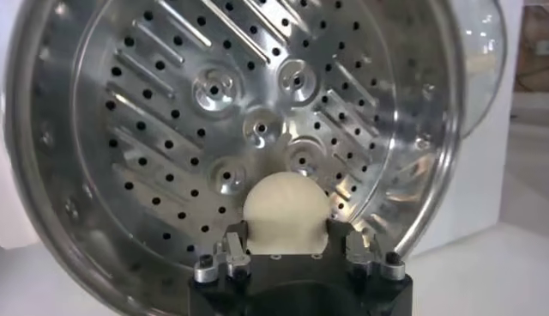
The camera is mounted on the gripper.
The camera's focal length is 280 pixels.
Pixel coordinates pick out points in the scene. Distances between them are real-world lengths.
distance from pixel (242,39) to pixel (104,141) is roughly 0.130 m
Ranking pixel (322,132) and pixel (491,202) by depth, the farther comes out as pixel (491,202).
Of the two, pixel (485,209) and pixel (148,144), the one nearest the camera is pixel (148,144).
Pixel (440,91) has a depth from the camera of 0.232 m.
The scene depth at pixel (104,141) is 0.205 m.
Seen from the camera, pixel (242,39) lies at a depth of 0.223 m.
